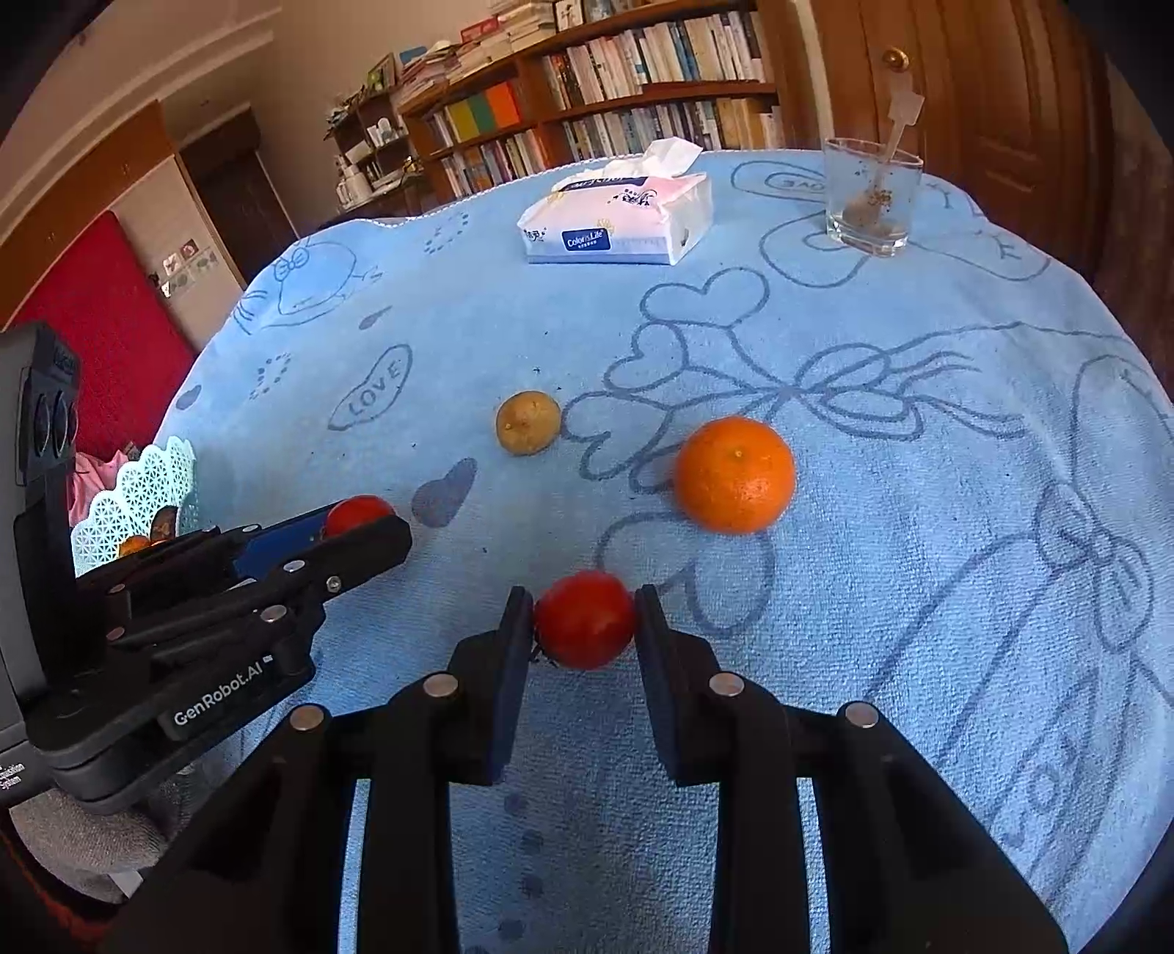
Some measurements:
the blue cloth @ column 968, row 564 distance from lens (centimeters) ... 11.0
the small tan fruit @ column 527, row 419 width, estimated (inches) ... 1.1
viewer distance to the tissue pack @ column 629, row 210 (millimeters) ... 252
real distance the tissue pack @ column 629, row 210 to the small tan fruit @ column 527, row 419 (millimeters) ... 173
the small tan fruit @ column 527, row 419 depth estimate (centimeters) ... 18.4
